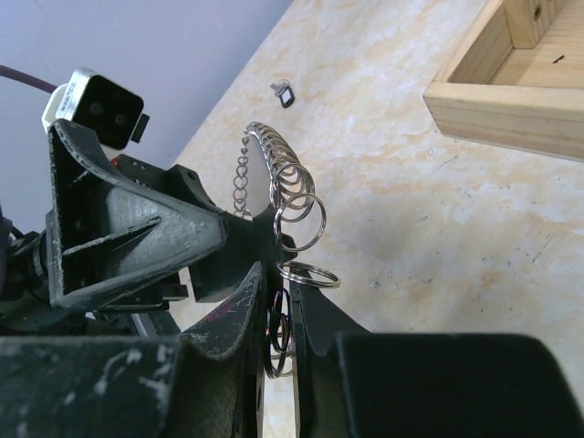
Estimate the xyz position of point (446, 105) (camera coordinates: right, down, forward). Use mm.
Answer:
(119, -90, 274)

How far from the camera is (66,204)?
0.171 m

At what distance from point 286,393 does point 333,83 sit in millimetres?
374

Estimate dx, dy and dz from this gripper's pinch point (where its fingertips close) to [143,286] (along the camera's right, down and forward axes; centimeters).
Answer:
(-6.0, 0.8, 0.5)

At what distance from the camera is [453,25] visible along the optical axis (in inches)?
14.99

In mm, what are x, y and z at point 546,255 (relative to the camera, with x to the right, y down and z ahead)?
(160, 21, 223)

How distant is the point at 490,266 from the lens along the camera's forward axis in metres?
0.240

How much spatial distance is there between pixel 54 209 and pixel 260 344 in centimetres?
12.9

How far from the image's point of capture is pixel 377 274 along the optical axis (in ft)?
0.955

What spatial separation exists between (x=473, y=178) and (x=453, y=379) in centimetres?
28.3

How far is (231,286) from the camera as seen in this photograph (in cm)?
20.3

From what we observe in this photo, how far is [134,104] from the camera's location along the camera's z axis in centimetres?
24.8

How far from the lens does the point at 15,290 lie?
220 millimetres

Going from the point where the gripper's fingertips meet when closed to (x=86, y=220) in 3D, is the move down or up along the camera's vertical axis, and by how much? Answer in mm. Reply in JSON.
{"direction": "up", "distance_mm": 21}

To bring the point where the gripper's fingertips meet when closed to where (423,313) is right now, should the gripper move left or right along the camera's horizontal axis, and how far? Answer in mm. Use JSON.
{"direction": "right", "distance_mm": 97}

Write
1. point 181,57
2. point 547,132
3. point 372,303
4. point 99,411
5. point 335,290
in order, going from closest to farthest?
1. point 99,411
2. point 547,132
3. point 372,303
4. point 335,290
5. point 181,57

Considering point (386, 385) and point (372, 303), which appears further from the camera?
point (372, 303)

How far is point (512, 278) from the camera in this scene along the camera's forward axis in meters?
0.228

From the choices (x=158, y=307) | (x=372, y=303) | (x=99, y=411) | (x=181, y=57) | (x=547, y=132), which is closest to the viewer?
(x=99, y=411)

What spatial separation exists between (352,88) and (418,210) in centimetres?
21.3

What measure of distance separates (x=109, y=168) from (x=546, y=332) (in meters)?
0.255

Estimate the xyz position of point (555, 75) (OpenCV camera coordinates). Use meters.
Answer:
(0.204, -0.113, 0.273)

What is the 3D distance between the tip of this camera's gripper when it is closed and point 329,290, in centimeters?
17.2

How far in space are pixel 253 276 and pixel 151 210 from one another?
63 millimetres

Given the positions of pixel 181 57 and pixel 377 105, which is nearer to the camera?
pixel 377 105

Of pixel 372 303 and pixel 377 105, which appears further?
pixel 377 105

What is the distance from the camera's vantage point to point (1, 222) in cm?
21.8
